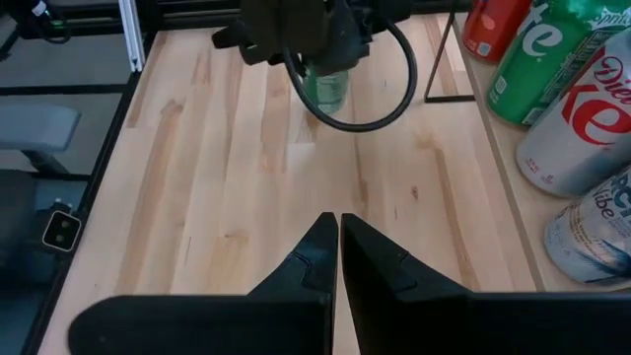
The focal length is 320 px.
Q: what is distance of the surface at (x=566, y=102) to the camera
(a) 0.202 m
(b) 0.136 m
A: (a) 0.202 m
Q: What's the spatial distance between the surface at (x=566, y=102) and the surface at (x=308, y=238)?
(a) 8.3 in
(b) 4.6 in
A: (a) 8.3 in
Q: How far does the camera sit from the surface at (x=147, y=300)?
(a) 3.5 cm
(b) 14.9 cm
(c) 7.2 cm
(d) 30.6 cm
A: (a) 3.5 cm
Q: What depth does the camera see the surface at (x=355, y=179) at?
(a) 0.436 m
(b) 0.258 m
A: (a) 0.436 m
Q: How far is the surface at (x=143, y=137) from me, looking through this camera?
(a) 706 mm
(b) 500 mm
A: (b) 500 mm
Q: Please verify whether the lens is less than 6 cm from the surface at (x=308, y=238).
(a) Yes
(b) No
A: (b) No
